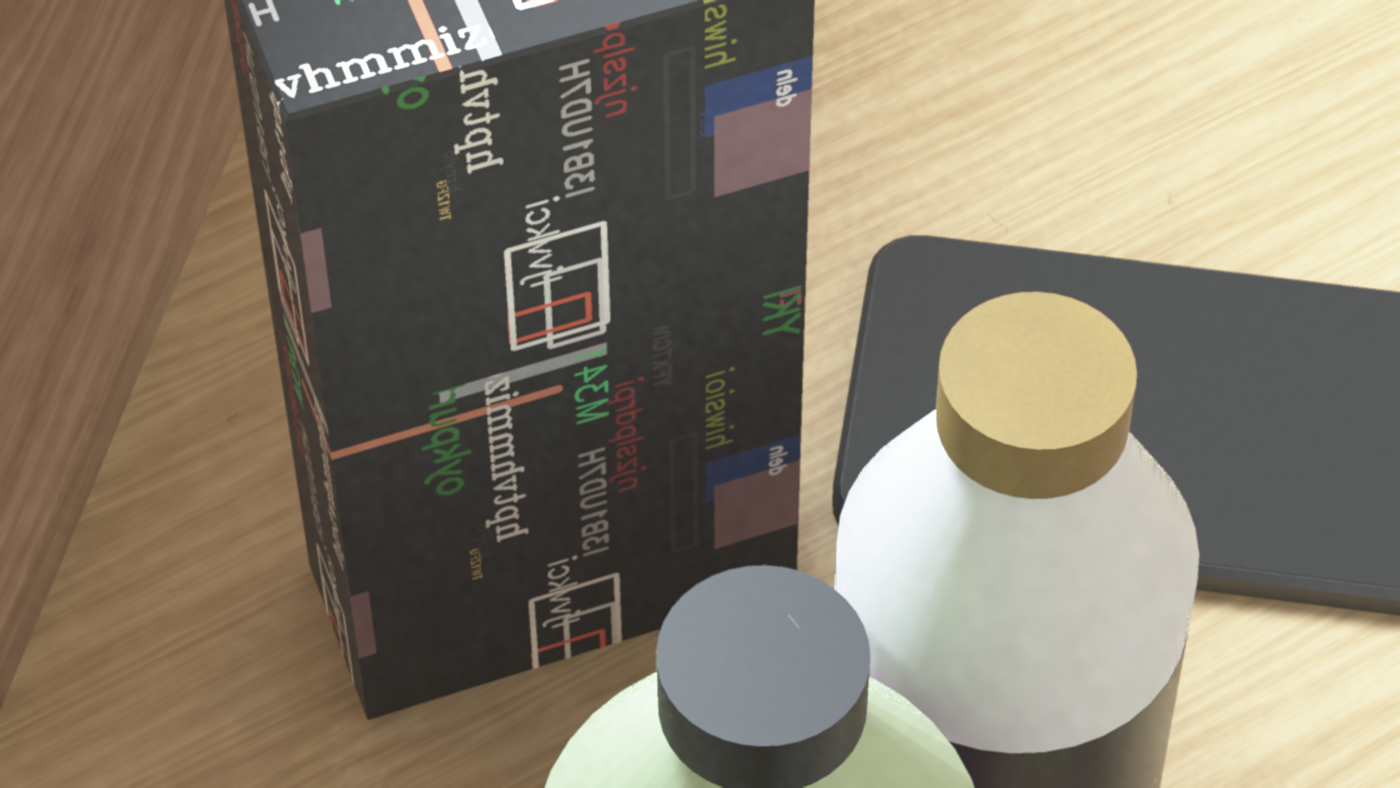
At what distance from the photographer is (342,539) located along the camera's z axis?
681 millimetres

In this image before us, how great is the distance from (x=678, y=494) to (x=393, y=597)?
0.183ft

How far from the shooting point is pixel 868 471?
2.050 ft

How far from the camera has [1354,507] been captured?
749mm

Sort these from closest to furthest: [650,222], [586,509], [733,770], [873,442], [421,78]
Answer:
1. [733,770]
2. [421,78]
3. [650,222]
4. [586,509]
5. [873,442]

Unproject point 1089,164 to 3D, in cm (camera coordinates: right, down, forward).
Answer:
(8.3, -4.9, 81.2)

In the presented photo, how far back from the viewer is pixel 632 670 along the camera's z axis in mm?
737

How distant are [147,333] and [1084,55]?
0.694 ft

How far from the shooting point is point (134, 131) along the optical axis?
0.798 m

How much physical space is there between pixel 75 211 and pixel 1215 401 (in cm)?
23.5

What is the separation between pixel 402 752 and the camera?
28.58 inches

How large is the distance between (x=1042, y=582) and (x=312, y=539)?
187 mm

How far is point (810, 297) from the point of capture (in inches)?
31.15

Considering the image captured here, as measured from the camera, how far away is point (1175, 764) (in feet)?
2.375

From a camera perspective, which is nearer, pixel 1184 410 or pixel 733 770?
pixel 733 770

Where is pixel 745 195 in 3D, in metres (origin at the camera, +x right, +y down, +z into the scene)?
(0.008, -0.033, 0.645)

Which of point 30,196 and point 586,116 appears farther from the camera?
point 30,196
